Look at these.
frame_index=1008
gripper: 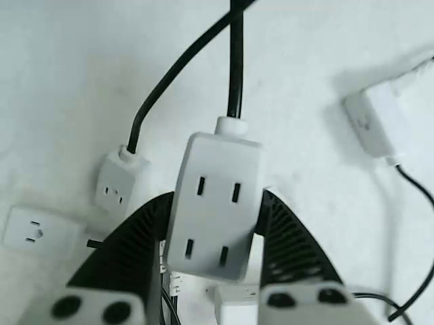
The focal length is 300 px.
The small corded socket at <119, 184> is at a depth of 21.4 centimetres.
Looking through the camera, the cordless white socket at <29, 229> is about 21.3 centimetres away.
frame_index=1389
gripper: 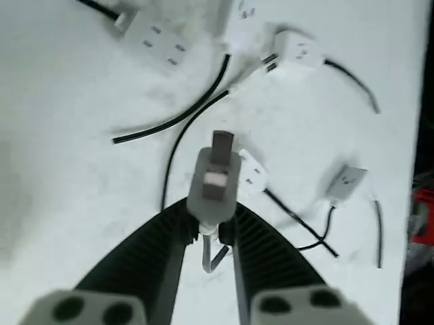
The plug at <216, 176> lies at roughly 11.0 centimetres from the camera.
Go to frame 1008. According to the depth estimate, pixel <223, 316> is 20.0 centimetres from the camera.
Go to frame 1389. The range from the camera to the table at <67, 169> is 22.7 centimetres.
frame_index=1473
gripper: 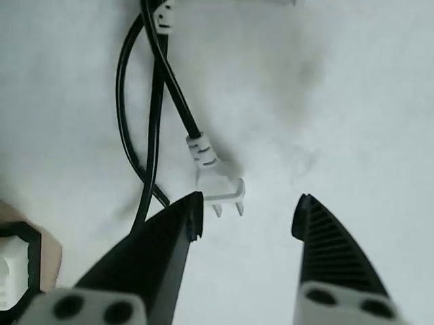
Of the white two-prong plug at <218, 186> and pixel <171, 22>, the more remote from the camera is the white two-prong plug at <218, 186>.
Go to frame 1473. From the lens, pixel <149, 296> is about 7.9 centimetres away.
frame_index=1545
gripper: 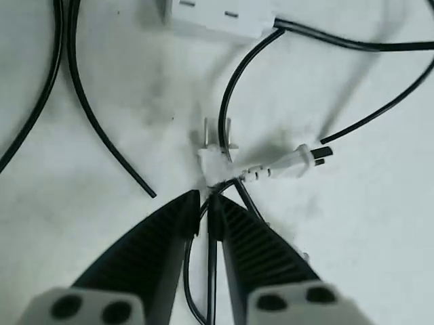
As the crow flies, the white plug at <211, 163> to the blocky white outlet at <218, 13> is 7.5 centimetres.
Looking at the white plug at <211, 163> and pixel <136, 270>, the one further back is the white plug at <211, 163>.
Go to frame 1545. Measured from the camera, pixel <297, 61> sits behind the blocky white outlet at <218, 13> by 3.4 centimetres.
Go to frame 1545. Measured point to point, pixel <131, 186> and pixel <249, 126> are 7.6 centimetres apart.
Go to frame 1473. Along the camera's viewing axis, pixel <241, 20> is 12.7 centimetres out.
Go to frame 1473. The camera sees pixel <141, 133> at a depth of 15.1 centimetres.
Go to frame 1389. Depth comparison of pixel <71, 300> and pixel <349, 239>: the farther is pixel <349, 239>.
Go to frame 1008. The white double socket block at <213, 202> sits 11.5 centimetres from the camera.
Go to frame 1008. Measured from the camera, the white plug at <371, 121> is 21.2 centimetres away.
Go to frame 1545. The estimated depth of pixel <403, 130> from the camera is 20.8 centimetres.
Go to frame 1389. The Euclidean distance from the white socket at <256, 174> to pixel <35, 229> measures 19.0 centimetres.
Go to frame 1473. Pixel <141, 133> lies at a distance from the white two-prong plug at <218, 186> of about 4.6 centimetres.
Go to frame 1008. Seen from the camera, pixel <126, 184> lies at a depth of 21.3 centimetres.
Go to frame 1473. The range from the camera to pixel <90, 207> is 17.3 centimetres.
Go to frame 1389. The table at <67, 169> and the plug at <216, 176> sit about 16.2 centimetres from each other.
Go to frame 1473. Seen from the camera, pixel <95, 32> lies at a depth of 13.0 centimetres.
